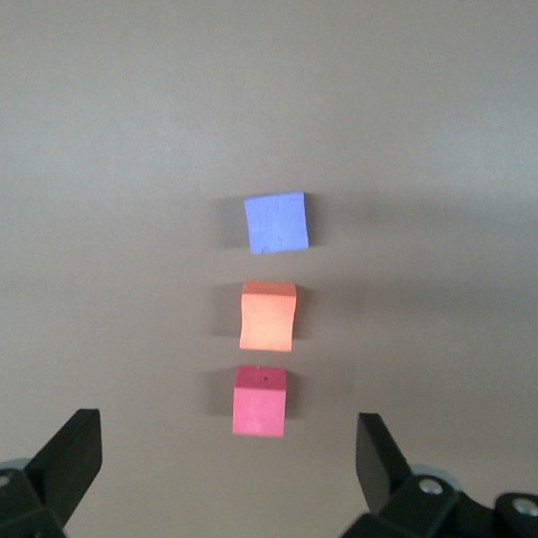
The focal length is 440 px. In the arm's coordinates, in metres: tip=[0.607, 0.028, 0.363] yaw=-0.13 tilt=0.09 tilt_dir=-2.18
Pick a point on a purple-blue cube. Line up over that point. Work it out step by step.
Purple-blue cube: pixel (274, 215)
Going straight down, the gripper lands at: (261, 273)
Offset right in the picture ≈ 0.016 m
Offset up in the picture ≈ 0.071 m
Picture right, in the arm's axes = (cos(yaw), sin(yaw)) = (cos(-0.13), sin(-0.13)) = (0.992, -0.130)
Picture up, in the arm's axes = (-sin(yaw), cos(yaw)) = (0.130, 0.992)
Move = offset right × picture right + offset up × picture up = 0.016 × (0.992, -0.130) + 0.071 × (0.130, 0.992) = (0.025, 0.068) m
Target = tip + move = (0.607, 0.028) + (0.025, 0.068) = (0.632, 0.096) m
Length of the move = √(0.025² + 0.068²) = 0.072 m
Already lined up (within 0.02 m)? 0.072 ≥ 0.02, so no
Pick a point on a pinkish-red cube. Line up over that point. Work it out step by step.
Pinkish-red cube: pixel (259, 392)
Going straight down, the gripper lands at: (261, 273)
Offset right in the picture ≈ -0.004 m
Offset up in the picture ≈ -0.130 m
Picture right, in the arm's axes = (cos(yaw), sin(yaw)) = (cos(-0.13), sin(-0.13)) = (0.992, -0.130)
Picture up, in the arm's axes = (-sin(yaw), cos(yaw)) = (0.130, 0.992)
Move = offset right × picture right + offset up × picture up = -0.004 × (0.992, -0.130) + (-0.130) × (0.130, 0.992) = (-0.021, -0.128) m
Target = tip + move = (0.607, 0.028) + (-0.021, -0.128) = (0.586, -0.100) m
Length of the move = √((-0.021)² + (-0.128)²) = 0.130 m
Already lined up (within 0.02 m)? 0.130 ≥ 0.02, so no
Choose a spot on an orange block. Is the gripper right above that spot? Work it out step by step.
Orange block: pixel (267, 302)
Going straight down, the gripper lands at: (261, 273)
Offset right in the picture ≈ 0.007 m
Offset up in the picture ≈ -0.022 m
Picture right, in the arm's axes = (cos(yaw), sin(yaw)) = (cos(-0.13), sin(-0.13)) = (0.992, -0.130)
Picture up, in the arm's axes = (-sin(yaw), cos(yaw)) = (0.130, 0.992)
Move = offset right × picture right + offset up × picture up = 0.007 × (0.992, -0.130) + (-0.022) × (0.130, 0.992) = (0.004, -0.023) m
Target = tip + move = (0.607, 0.028) + (0.004, -0.023) = (0.611, 0.005) m
Length of the move = √(0.004² + (-0.023)²) = 0.023 m
Lined up (within 0.02 m)? 0.023 ≥ 0.02, so no
